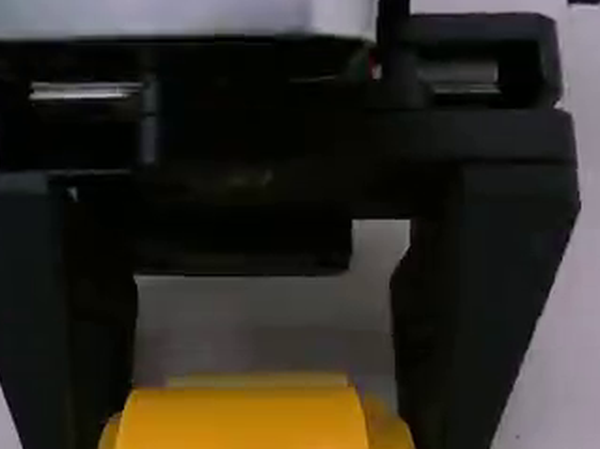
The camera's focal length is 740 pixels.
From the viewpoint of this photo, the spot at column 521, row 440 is 6 inches away.
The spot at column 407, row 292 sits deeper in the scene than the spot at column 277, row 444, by 2 inches.
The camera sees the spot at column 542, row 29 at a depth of 5 inches.
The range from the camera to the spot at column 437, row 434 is 5 inches.
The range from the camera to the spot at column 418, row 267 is 5 inches.
